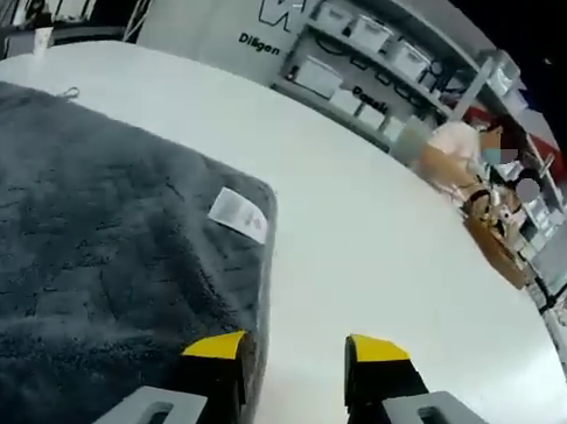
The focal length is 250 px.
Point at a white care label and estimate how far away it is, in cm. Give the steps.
Location: (232, 210)
Opposite edges: (215, 201), (266, 227)
Span in the image = √((266 - 215)² + (227 - 201)²) = 57 px
Actual span ≈ 3.9 cm
Distance = focal length × actual span / span in the image = 250 × 3.9 / 57 = 17.1 cm
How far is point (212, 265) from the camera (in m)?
0.128
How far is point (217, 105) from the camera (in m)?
0.269
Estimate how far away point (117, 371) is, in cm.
6.9
